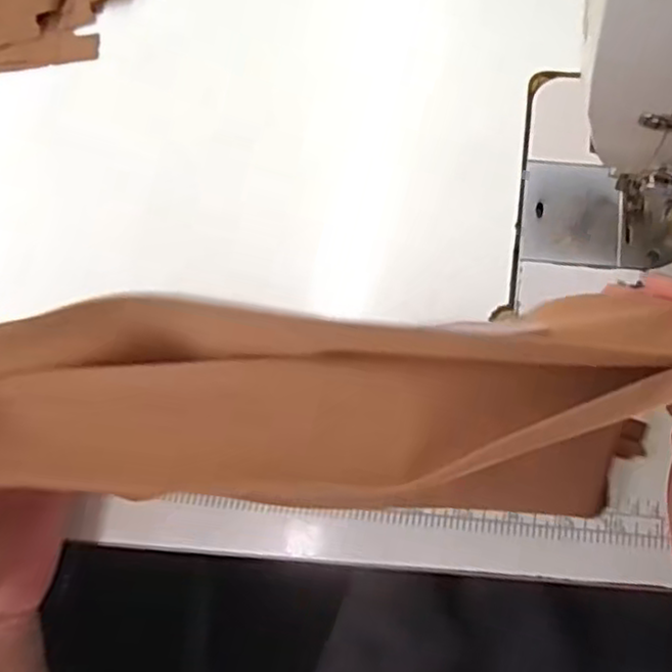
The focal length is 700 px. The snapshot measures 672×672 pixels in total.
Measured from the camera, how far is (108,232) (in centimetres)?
45.3

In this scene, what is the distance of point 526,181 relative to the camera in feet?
1.281

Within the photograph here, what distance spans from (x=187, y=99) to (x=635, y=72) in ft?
1.077

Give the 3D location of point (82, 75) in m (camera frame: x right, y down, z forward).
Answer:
(-0.147, -0.167, 0.480)

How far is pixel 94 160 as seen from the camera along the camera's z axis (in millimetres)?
460

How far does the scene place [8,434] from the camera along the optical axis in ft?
0.951

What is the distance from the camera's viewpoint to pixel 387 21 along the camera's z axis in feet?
1.590

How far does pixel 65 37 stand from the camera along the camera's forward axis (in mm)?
493

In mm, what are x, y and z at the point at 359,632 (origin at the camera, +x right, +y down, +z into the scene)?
(23, 179, 456)

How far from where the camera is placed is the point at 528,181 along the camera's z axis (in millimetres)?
390

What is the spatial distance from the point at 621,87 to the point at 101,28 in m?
0.381

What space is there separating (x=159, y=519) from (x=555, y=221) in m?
0.263

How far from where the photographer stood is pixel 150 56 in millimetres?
477

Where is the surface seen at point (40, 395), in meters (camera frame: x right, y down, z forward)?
(-0.095, 0.018, 0.280)

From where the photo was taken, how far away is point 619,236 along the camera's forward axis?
0.369 metres
